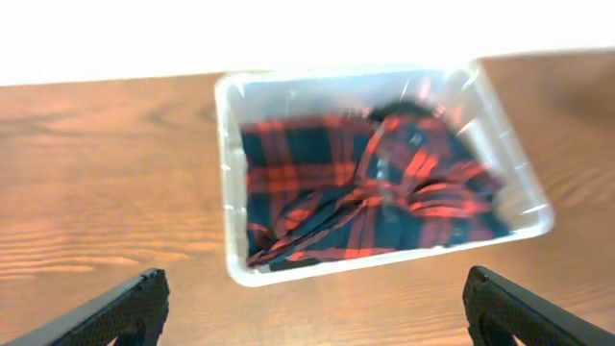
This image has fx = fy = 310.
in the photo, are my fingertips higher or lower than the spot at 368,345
higher

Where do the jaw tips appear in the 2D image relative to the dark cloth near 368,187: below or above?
below

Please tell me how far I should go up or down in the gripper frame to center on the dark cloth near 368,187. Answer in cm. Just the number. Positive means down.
10.0

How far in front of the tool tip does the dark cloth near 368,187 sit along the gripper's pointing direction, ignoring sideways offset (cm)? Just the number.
24.4

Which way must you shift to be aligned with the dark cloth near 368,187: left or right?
right

